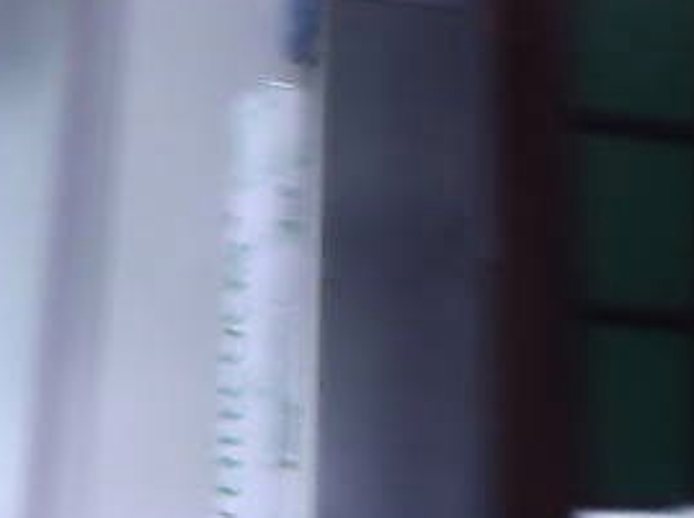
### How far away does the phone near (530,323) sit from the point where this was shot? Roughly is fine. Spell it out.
Ninety-nine millimetres.

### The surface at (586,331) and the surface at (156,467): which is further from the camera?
The surface at (156,467).

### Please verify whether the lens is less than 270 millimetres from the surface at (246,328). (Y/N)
N.

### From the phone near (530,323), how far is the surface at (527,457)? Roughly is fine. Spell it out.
Eleven millimetres.

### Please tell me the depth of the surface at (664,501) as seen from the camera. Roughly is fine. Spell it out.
One hundred fourteen millimetres.

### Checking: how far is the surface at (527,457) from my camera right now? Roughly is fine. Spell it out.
Ninety-six millimetres.

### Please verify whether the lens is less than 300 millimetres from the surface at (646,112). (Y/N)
Y.

